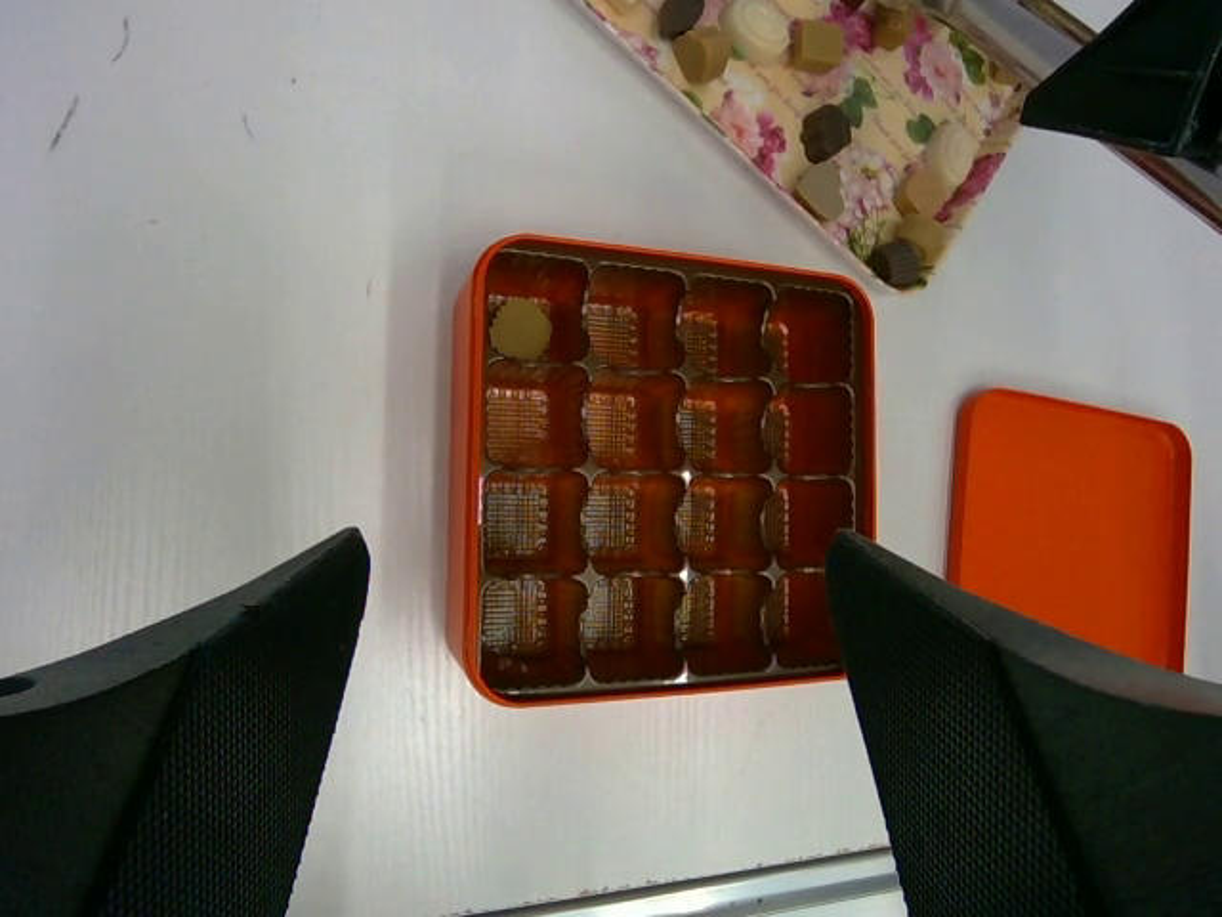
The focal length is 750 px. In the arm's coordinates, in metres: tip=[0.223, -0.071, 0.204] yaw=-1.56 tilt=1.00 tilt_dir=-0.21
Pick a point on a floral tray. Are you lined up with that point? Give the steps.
Floral tray: pixel (749, 119)
Spot straight below the gripper: (479, 541)
Error right in the image: about 0.141 m
Error up in the image: about 0.214 m
Image right, in the arm's axes = (cos(yaw), sin(yaw)) = (cos(-1.56), sin(-1.56)) = (0.011, -1.000)
Image up, in the arm's axes = (-sin(yaw), cos(yaw)) = (1.000, 0.011)
Move = error right * image right + error up * image up = 0.141 * (0.011, -1.000) + 0.214 * (1.000, 0.011) = (0.216, -0.139) m
Target = tip + move = (0.223, -0.071) + (0.216, -0.139) = (0.439, -0.210) m
Length of the move = sqrt(0.216^2 + (-0.139)^2) = 0.257 m
Lined up (within 0.02 m)? 0.257 >= 0.02, so no
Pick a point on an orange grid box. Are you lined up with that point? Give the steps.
Orange grid box: pixel (463, 480)
Spot straight below the gripper: (479, 541)
Error right in the image: about -0.005 m
Error up in the image: about 0.023 m
Image right, in the arm's axes = (cos(yaw), sin(yaw)) = (cos(-1.56), sin(-1.56)) = (0.011, -1.000)
Image up, in the arm's axes = (-sin(yaw), cos(yaw)) = (1.000, 0.011)
Move = error right * image right + error up * image up = -0.005 * (0.011, -1.000) + 0.023 * (1.000, 0.011) = (0.023, 0.005) m
Target = tip + move = (0.223, -0.071) + (0.023, 0.005) = (0.246, -0.066) m
Length of the move = sqrt(0.023^2 + 0.005^2) = 0.024 m
Lined up (within 0.02 m)? 0.024 >= 0.02, so no
